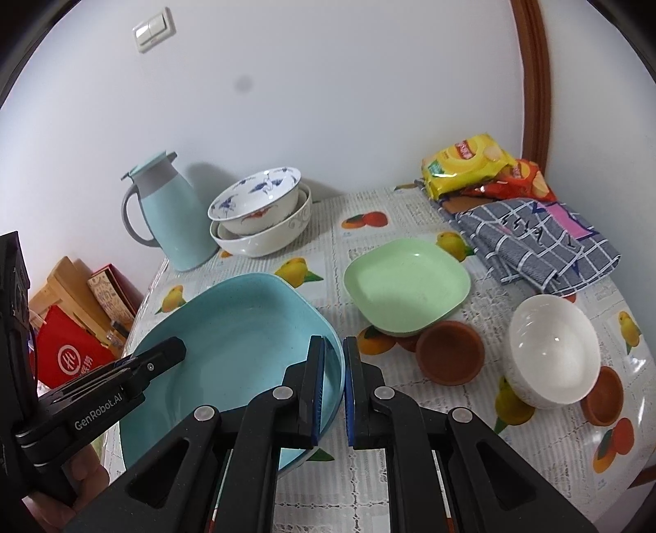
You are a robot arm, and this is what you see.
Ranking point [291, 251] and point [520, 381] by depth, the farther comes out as point [291, 251].
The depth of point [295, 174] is 42.8 cm.
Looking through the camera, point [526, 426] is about 16.5 cm away.
